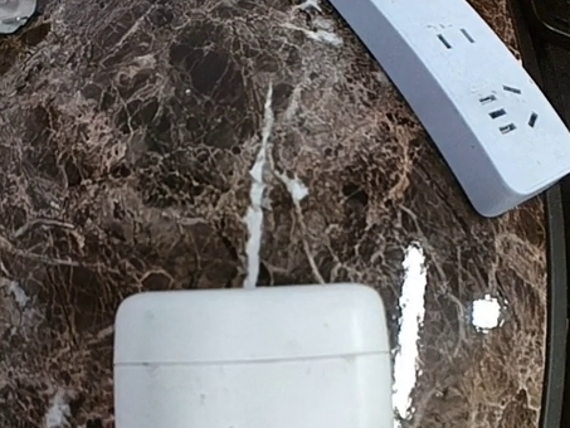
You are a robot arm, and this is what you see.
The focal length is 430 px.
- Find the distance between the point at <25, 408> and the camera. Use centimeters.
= 11.8
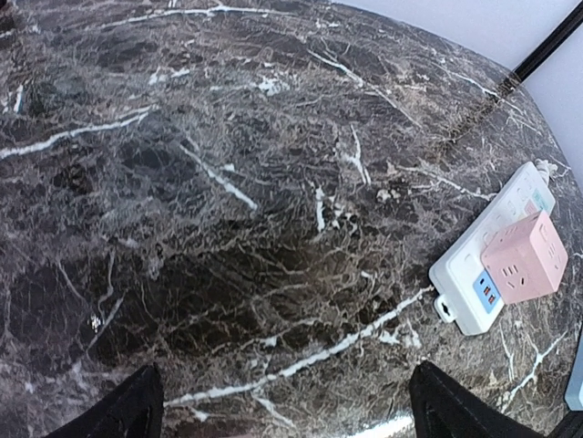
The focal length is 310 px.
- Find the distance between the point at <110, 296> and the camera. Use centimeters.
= 18.8
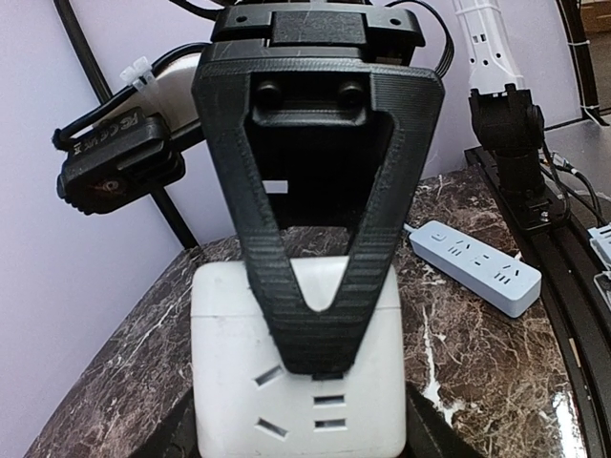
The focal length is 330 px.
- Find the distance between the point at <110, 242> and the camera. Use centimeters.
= 65.9
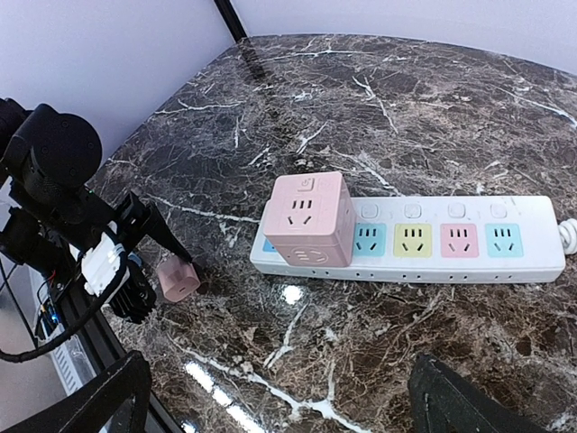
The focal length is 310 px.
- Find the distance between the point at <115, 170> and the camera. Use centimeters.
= 60.2
